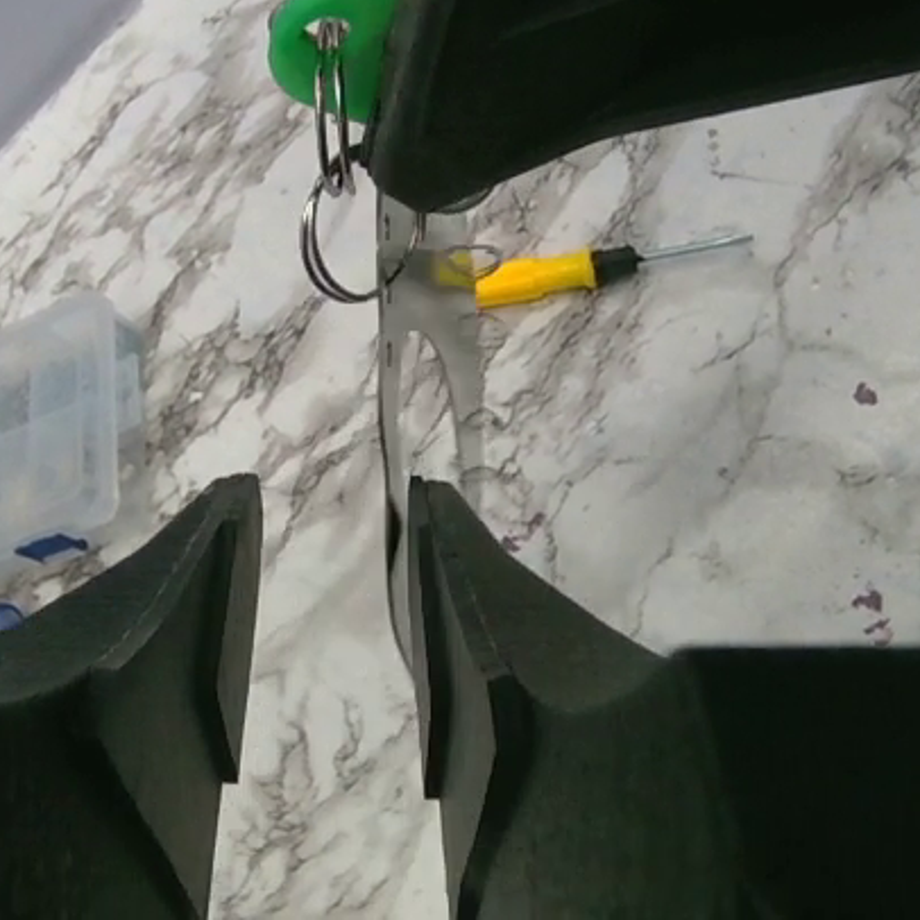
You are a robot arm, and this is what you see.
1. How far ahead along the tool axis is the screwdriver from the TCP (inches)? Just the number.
8.6
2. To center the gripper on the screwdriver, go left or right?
right
